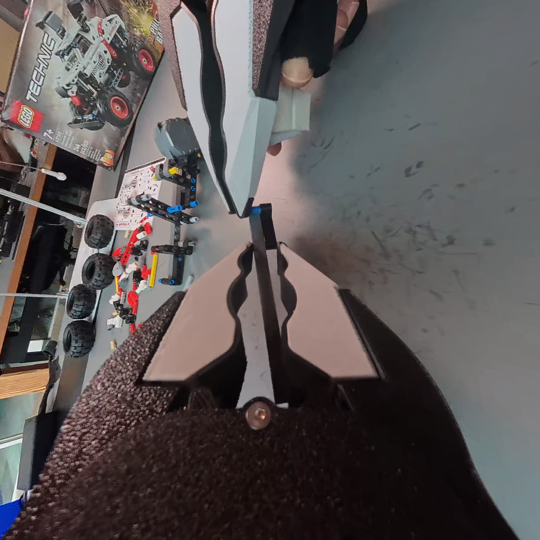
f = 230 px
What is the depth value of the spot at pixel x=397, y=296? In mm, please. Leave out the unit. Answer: 124
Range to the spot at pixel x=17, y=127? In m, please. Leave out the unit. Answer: 0.327
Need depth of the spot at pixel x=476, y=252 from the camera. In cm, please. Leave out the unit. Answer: 10.8
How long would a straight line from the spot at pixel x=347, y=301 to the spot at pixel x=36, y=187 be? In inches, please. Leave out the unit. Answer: 71.7
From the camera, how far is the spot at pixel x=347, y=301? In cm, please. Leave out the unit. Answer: 9.0
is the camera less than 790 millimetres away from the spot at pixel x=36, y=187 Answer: no
